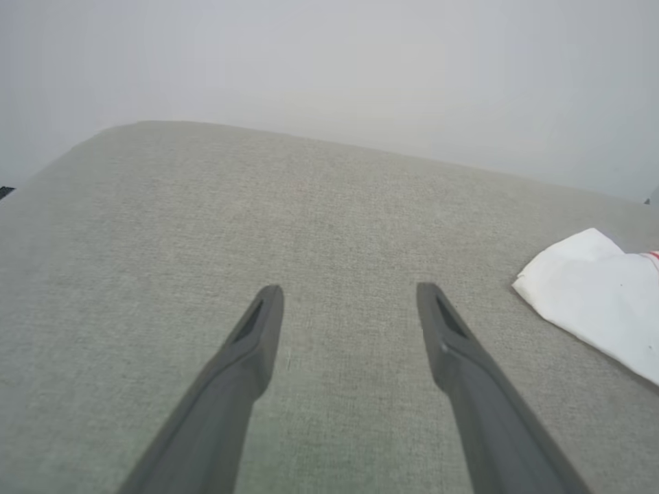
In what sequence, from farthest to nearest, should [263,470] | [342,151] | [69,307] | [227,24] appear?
1. [227,24]
2. [342,151]
3. [69,307]
4. [263,470]

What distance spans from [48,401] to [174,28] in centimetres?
53.8

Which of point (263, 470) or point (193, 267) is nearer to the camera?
point (263, 470)

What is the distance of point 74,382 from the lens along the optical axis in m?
0.173

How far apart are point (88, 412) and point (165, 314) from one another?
0.188ft

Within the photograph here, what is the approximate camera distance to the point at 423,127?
544 millimetres

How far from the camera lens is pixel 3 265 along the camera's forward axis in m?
0.228

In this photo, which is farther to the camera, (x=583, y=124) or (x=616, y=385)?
(x=583, y=124)

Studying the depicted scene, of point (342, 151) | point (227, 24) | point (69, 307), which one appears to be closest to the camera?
point (69, 307)

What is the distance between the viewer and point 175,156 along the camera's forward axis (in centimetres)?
34.1

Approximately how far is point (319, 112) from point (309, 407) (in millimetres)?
493

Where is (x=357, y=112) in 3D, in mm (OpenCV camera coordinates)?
(46, -222, 545)

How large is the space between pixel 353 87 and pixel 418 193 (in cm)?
29.0

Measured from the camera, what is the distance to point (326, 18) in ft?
1.496

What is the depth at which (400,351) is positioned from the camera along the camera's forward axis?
19.2 centimetres

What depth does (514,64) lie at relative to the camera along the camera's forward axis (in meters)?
0.457

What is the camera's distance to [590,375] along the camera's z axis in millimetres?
188

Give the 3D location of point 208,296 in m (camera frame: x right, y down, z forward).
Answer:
(-0.074, 0.030, 0.213)

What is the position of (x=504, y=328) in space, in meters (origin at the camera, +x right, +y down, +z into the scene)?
(0.110, 0.052, 0.207)

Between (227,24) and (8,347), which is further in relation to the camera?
(227,24)

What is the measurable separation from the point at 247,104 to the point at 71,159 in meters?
0.303

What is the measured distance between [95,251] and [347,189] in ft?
0.646

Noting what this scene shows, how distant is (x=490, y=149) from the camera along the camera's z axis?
1.819ft
